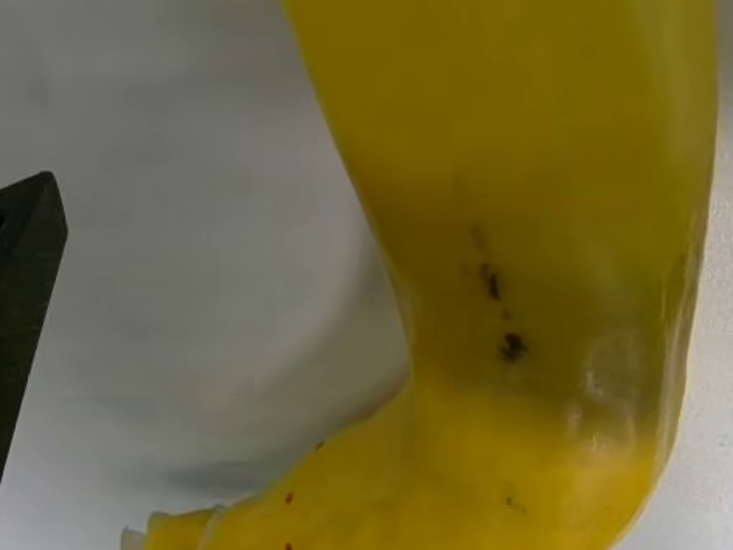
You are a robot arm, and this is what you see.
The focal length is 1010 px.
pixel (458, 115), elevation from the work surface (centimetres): 3.1
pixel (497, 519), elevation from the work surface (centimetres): 3.7
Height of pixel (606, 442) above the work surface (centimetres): 3.5
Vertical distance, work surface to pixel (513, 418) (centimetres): 3.5
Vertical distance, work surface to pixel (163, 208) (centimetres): 0.0
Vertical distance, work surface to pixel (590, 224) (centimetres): 3.2
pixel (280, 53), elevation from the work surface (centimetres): 0.0
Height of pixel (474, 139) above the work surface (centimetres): 3.1
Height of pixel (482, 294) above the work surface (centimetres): 3.3
